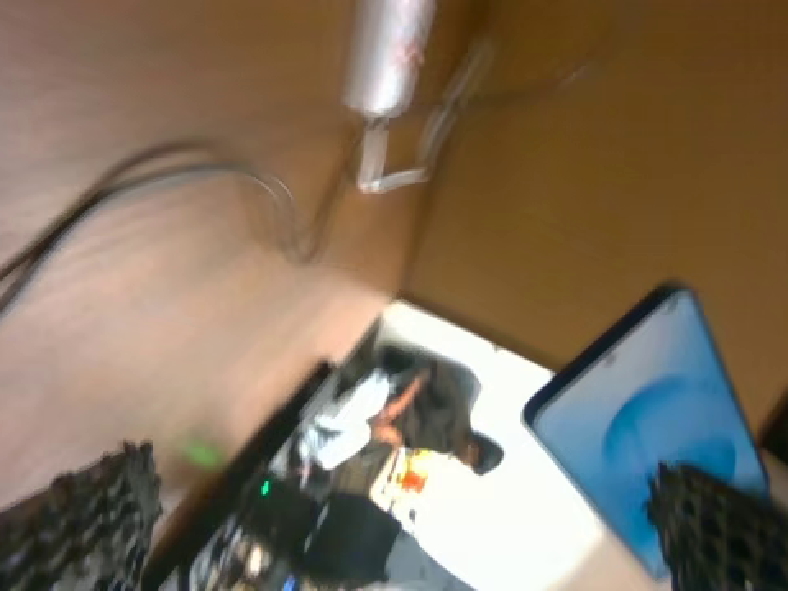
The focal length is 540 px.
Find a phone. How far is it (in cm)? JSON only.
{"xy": [636, 409], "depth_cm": 19.4}
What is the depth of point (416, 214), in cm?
82.5
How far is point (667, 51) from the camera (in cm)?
68.4
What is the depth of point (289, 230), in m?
0.433
